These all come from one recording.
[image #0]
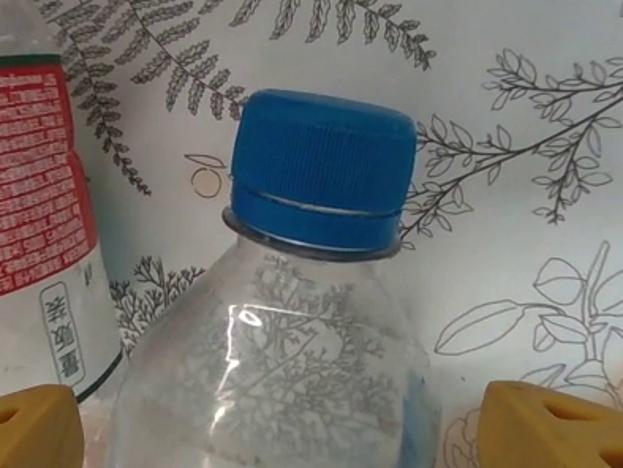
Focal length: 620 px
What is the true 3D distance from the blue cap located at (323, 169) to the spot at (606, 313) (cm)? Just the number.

7.0

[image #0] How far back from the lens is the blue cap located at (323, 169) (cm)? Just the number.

9.7

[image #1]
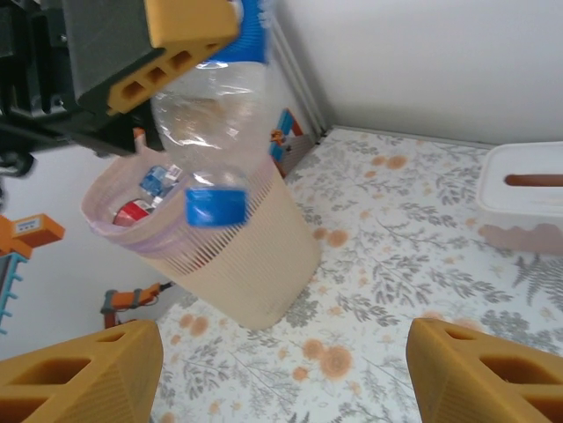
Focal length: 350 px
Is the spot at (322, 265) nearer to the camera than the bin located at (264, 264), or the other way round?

bin located at (264, 264)

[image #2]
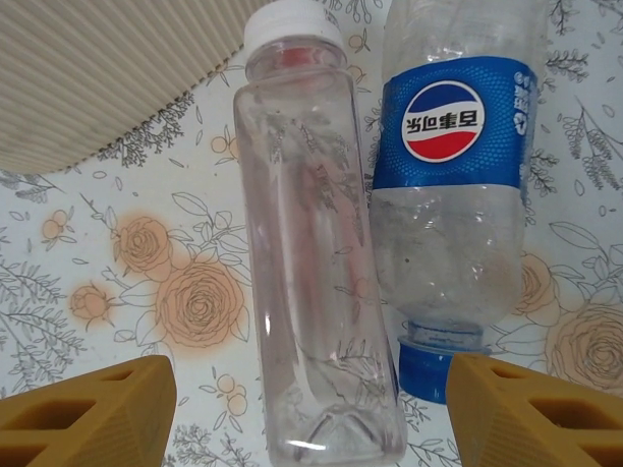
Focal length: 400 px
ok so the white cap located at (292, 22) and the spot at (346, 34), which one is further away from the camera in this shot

spot at (346, 34)

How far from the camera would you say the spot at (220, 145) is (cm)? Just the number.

19.6

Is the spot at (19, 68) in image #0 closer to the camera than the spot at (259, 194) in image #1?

yes

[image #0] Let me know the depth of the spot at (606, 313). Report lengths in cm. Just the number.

12.8

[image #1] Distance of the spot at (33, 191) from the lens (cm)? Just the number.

58.1

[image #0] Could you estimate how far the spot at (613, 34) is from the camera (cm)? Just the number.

11.6

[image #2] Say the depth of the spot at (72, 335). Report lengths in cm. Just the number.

19.5

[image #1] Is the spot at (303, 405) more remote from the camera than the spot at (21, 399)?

yes

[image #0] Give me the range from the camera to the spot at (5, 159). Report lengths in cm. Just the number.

10.5

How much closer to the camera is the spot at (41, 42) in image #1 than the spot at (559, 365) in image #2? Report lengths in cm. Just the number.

2.6

